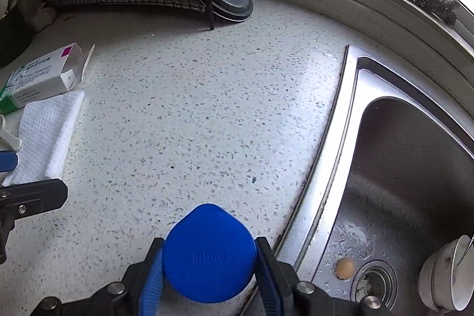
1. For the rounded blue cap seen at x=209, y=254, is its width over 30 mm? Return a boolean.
True
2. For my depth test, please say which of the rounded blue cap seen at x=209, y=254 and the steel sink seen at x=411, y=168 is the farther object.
The steel sink.
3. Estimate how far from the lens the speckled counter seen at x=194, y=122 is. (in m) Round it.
0.17 m.
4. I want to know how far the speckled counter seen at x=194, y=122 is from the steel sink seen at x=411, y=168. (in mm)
321 mm.
